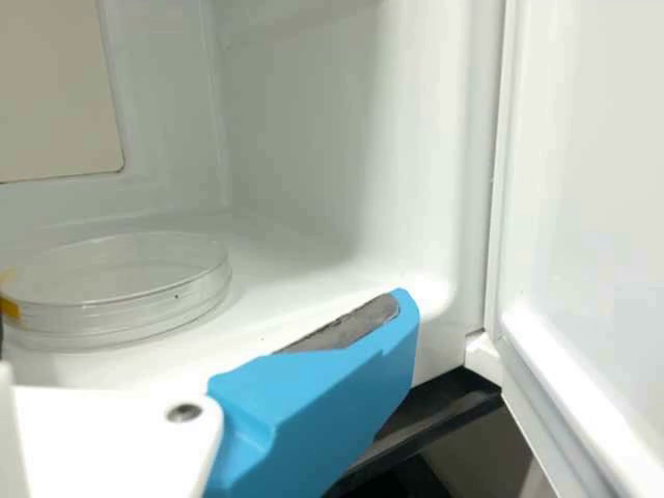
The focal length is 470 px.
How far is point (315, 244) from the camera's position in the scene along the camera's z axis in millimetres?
287

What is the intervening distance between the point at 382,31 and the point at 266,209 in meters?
0.17

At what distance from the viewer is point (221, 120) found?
1.255ft

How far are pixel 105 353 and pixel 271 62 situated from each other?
212mm

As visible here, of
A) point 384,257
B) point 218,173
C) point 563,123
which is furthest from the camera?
point 218,173

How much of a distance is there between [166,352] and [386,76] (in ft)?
0.49

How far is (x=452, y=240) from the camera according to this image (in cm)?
19.9

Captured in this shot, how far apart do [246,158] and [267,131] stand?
4.5cm

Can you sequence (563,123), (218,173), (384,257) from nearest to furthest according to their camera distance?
1. (563,123)
2. (384,257)
3. (218,173)

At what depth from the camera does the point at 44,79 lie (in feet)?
1.04

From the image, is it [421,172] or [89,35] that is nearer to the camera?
[421,172]

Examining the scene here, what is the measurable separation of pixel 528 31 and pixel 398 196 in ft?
0.28

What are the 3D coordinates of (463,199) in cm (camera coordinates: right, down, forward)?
(5.4, -2.0, 19.3)

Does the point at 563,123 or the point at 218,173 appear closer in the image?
the point at 563,123

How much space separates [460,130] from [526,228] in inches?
1.81

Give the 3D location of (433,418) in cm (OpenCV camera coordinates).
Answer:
(4.3, 7.2, 19.8)

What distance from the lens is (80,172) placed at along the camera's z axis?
34.8cm

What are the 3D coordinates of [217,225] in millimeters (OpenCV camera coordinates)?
(-84, -17, 345)

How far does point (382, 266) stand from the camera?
238mm

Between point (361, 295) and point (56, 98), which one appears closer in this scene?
point (361, 295)

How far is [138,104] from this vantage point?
35.3 cm

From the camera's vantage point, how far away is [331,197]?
0.27 meters

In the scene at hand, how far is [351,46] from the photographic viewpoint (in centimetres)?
23.2
